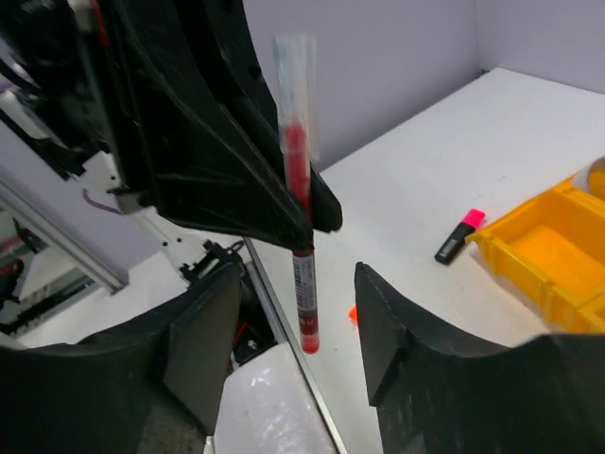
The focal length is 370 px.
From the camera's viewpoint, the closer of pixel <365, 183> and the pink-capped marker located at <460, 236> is the pink-capped marker located at <460, 236>.
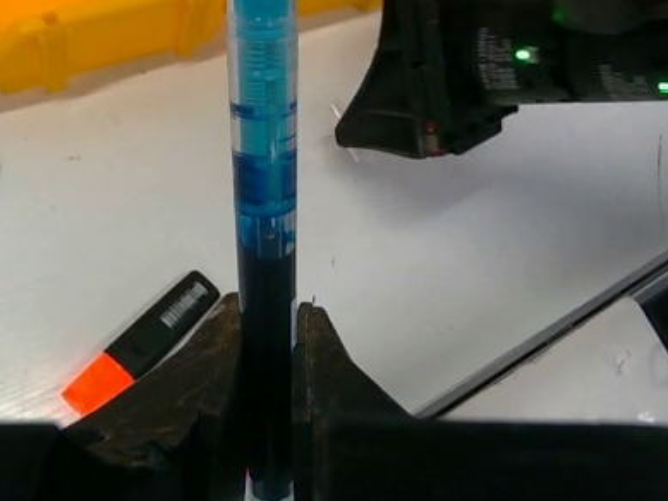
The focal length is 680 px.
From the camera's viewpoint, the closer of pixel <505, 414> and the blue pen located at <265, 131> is the blue pen located at <265, 131>.
